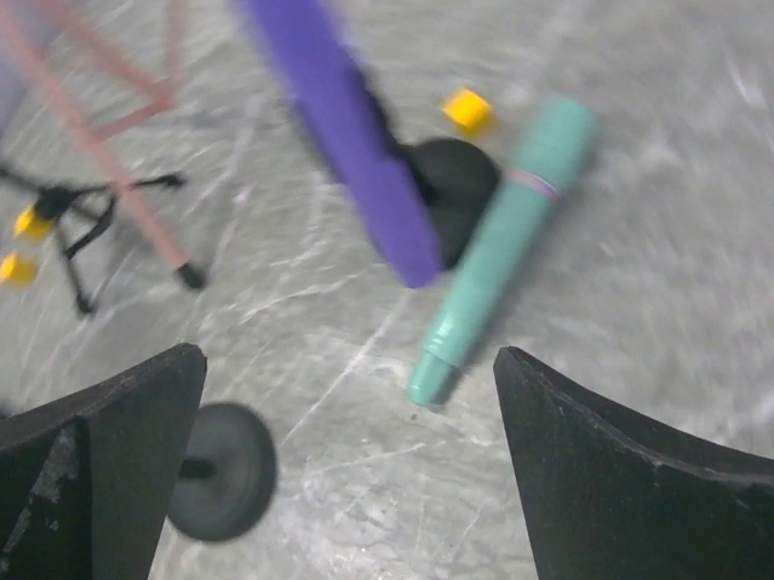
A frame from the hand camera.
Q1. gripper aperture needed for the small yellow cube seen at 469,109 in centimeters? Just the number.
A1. 3.6

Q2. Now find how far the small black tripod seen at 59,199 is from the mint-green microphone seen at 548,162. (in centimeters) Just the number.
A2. 45.0

